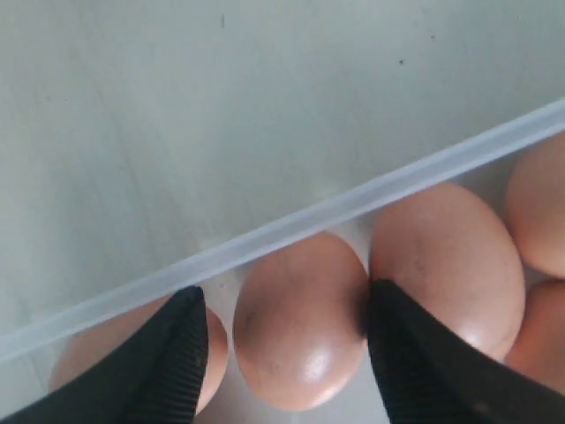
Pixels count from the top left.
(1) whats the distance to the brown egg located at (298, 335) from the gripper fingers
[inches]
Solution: Approximately 0.2in.
